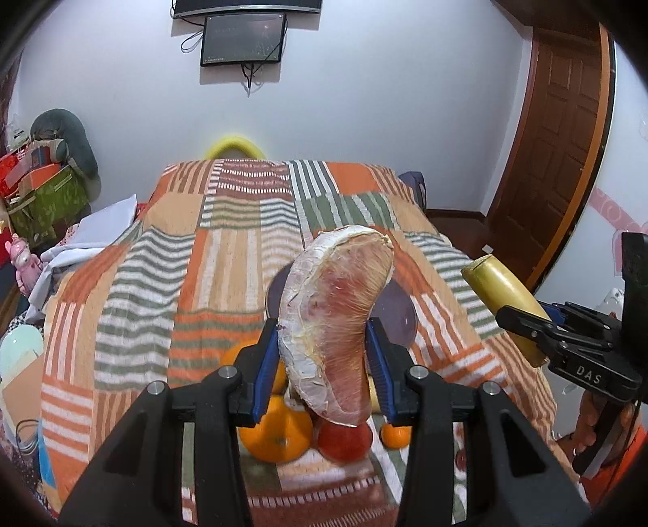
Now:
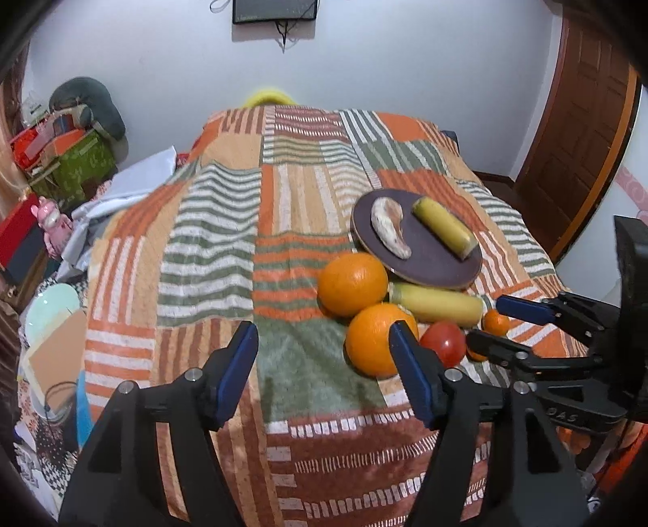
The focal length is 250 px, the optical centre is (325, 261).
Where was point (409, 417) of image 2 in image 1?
[304, 502]
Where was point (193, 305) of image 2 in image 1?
[122, 374]
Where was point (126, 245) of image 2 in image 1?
[70, 311]
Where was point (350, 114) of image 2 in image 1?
[299, 166]
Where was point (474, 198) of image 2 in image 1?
[422, 253]
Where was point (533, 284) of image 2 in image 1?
[484, 347]
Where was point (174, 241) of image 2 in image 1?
[106, 312]
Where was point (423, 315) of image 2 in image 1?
hidden
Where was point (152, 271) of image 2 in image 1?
[89, 339]
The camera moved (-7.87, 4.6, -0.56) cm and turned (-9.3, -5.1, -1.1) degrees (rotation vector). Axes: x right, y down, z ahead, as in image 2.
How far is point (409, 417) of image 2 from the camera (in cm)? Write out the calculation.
Same point in image 1: (304, 502)
Lens distortion: too large to triangulate
Estimated depth ≈ 17.2 cm
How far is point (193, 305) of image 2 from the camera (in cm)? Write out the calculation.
Same point in image 1: (122, 374)
Lens distortion: too large to triangulate
Estimated depth ≈ 23.6 cm
